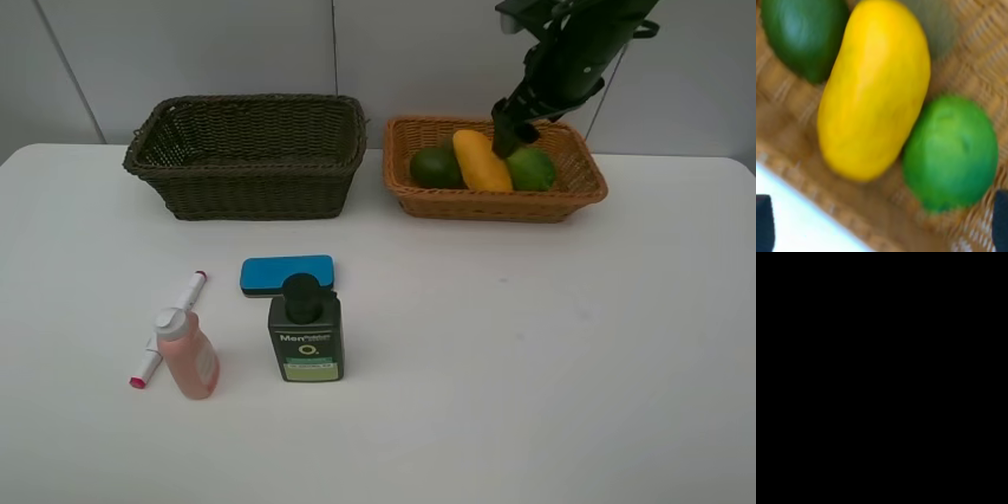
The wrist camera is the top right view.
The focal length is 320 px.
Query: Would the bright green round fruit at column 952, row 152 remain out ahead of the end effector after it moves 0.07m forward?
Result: Yes.
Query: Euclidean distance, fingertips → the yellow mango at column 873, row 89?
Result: 0.084m.
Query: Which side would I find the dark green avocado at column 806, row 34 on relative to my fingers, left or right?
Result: Left.
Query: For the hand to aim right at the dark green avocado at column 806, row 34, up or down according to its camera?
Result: Up.
